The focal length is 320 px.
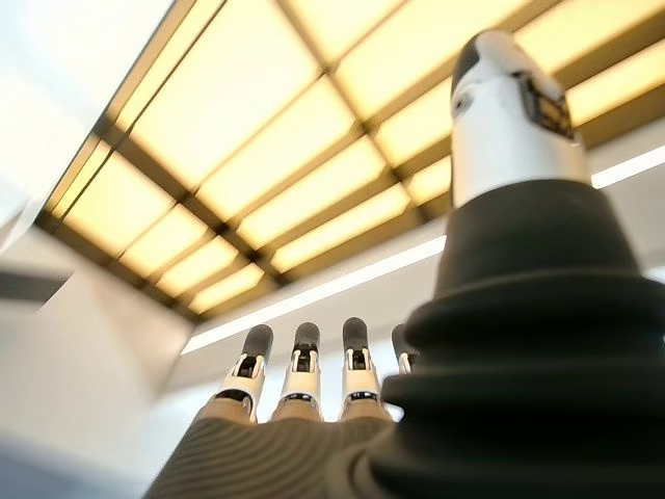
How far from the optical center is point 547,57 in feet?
2.092

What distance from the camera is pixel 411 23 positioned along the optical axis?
1.971 ft

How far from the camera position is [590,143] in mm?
691

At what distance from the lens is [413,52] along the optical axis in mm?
633

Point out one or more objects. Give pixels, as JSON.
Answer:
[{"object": "lit yellow window panels", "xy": [262, 137]}]
